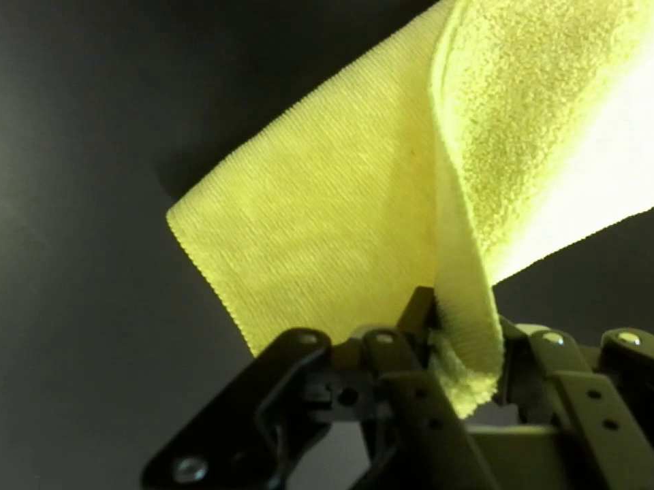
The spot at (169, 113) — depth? around 8.3 inches
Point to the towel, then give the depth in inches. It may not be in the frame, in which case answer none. (332, 224), 7.7 inches
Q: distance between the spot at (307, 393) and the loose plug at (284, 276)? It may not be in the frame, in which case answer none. none
